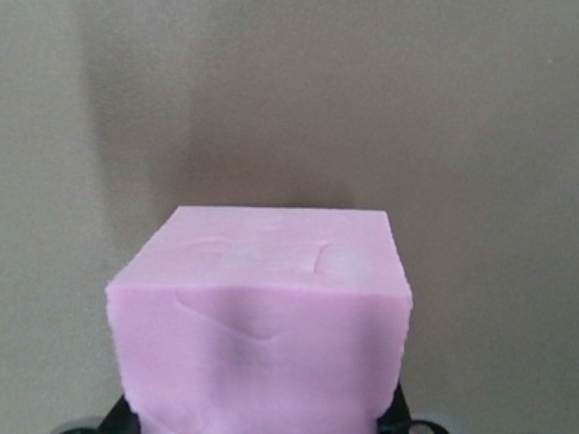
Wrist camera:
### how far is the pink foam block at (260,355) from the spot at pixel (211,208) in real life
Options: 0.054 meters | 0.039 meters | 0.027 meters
0.054 meters

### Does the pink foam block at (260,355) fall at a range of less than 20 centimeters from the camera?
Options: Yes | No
Yes

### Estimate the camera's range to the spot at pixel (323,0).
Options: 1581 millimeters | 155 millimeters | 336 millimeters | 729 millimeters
155 millimeters

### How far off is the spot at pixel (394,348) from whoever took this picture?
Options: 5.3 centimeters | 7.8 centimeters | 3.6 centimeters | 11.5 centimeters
11.5 centimeters

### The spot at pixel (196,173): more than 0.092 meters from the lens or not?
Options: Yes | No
Yes

